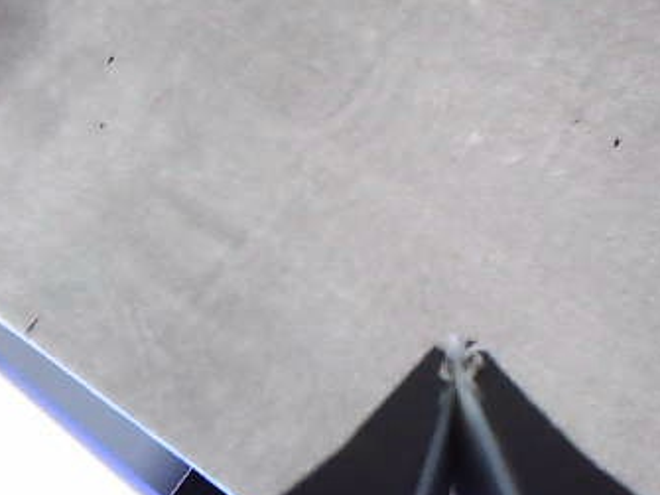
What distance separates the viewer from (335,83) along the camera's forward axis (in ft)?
1.66

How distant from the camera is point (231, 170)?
510mm

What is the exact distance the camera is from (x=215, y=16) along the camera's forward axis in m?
0.54

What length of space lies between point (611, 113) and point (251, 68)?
0.685 feet

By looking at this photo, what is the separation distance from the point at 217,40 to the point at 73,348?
0.625 ft

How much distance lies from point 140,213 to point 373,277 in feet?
0.46

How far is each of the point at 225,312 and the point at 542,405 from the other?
0.17 m

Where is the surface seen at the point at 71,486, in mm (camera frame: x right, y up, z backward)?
(-129, -121, -490)

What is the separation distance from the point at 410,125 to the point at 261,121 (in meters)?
0.09

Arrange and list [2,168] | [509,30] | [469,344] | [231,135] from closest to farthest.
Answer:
[469,344] → [509,30] → [231,135] → [2,168]

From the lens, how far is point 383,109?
1.616 feet

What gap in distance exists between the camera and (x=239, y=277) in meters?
0.49

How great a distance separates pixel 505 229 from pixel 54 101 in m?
0.28

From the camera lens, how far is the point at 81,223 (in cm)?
52.9

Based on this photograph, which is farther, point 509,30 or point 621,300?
point 509,30

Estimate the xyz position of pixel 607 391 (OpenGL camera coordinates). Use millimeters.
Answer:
(134, -70, -420)

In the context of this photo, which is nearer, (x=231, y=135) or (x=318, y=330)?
(x=318, y=330)

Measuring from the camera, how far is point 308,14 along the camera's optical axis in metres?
0.52

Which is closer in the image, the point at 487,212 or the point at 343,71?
the point at 487,212

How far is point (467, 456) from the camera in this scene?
11.0 centimetres

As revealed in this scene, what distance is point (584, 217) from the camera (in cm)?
44.4

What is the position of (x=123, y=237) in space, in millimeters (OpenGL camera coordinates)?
(-113, 6, -519)

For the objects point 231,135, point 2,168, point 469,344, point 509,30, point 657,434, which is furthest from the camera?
point 2,168
